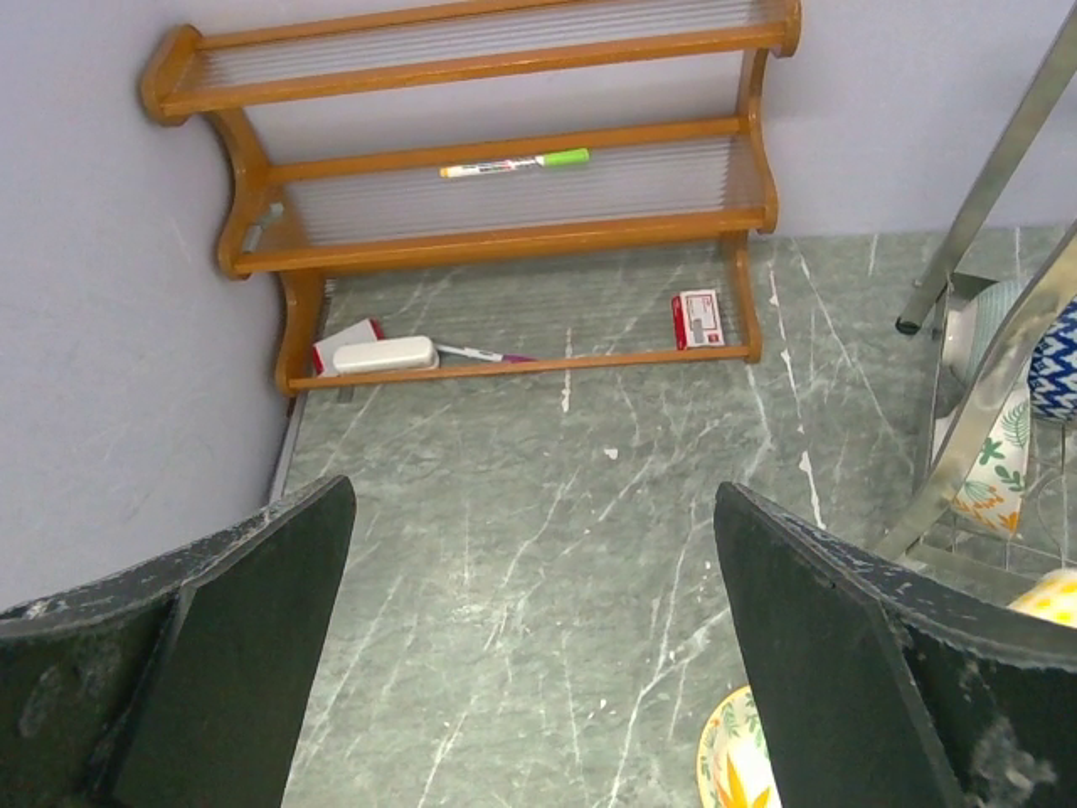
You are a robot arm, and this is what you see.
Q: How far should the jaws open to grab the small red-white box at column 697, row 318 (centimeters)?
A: 4.4 cm
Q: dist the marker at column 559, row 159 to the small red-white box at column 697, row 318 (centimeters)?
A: 20.9 cm
